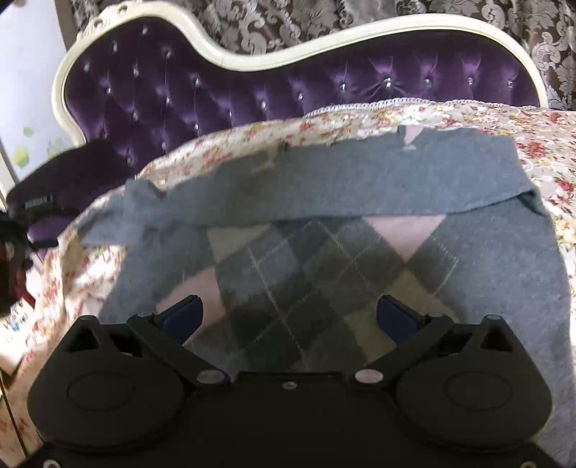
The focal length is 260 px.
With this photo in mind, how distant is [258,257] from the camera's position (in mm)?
200

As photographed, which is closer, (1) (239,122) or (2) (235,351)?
(2) (235,351)

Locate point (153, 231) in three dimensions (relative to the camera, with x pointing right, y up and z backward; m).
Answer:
(-0.154, 0.004, -0.274)

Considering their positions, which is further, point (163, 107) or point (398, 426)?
point (163, 107)

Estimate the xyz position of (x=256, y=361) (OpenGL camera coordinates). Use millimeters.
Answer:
(-18, -67, -130)

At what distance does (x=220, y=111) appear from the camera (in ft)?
1.945

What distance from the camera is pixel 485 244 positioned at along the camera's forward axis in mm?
146

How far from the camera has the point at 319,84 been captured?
0.506 meters

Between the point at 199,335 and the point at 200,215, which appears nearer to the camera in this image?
the point at 199,335

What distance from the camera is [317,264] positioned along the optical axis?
179 millimetres

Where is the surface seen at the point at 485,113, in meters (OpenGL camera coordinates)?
(0.326, 0.204, -0.328)

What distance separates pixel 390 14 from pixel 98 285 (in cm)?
68.6

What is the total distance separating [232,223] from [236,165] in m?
0.144

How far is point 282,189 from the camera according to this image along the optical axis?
27.0cm

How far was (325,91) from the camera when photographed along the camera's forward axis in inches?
20.00

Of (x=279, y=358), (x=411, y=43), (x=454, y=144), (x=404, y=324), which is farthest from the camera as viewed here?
(x=411, y=43)

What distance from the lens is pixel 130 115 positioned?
1.883 ft

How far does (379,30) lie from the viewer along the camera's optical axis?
411mm

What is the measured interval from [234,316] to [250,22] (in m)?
0.638

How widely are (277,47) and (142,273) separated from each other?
1.901ft

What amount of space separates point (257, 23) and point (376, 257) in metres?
0.612

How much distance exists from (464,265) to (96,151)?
30.78 inches

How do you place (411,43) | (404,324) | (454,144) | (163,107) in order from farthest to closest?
1. (163,107)
2. (411,43)
3. (454,144)
4. (404,324)
